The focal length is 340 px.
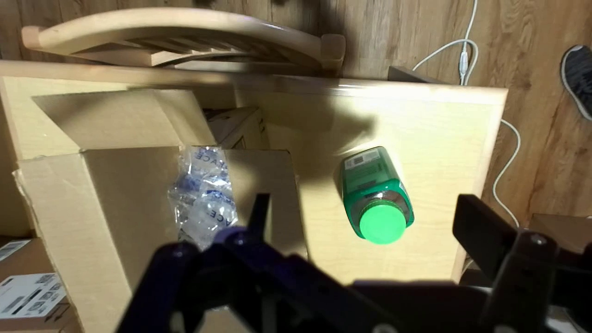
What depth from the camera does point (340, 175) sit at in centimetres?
62.4

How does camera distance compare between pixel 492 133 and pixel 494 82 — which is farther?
pixel 494 82

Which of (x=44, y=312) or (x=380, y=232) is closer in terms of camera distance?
(x=380, y=232)

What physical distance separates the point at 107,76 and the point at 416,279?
0.713m

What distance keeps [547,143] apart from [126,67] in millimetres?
1542

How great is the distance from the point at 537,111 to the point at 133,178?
1483 millimetres

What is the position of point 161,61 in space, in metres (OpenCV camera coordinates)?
(-0.317, -0.243, 0.782)

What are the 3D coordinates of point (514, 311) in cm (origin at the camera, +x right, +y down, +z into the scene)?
(4.8, 3.2, 7.5)

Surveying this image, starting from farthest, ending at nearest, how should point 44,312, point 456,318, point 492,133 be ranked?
point 492,133 → point 44,312 → point 456,318

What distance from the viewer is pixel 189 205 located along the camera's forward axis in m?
0.543

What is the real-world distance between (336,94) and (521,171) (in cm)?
124.2

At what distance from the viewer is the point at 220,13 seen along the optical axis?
0.451 m

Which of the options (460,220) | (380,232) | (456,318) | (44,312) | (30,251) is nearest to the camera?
(456,318)

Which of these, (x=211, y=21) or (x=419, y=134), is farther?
(x=419, y=134)

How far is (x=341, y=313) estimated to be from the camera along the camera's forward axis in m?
0.075

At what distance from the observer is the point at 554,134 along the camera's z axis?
137.7 centimetres

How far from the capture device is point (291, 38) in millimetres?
457

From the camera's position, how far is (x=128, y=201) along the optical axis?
459 mm

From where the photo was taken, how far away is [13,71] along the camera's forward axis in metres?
0.611

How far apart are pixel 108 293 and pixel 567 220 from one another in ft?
5.709

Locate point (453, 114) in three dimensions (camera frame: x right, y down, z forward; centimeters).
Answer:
(26.2, -8.9, 57.4)

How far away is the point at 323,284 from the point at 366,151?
522mm

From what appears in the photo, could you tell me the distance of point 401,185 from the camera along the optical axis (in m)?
0.460
